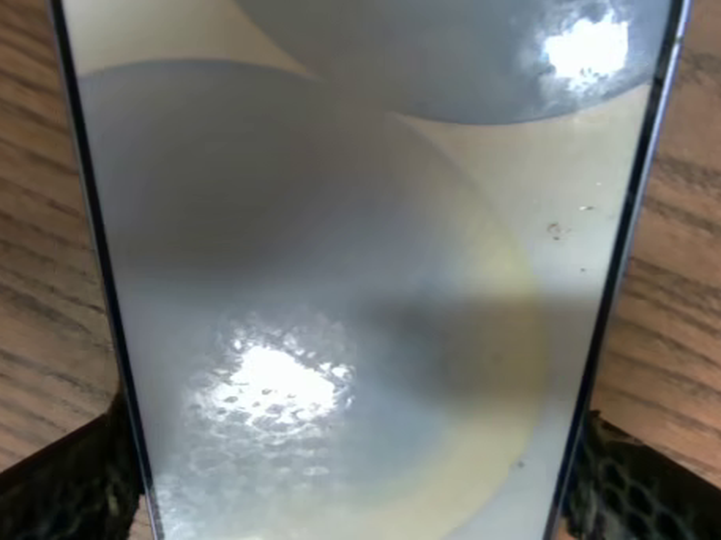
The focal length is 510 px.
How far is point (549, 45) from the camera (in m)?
0.061
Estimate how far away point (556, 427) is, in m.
0.085
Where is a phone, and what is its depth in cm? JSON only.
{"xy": [365, 135], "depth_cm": 6.5}
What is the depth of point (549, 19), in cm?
6.0
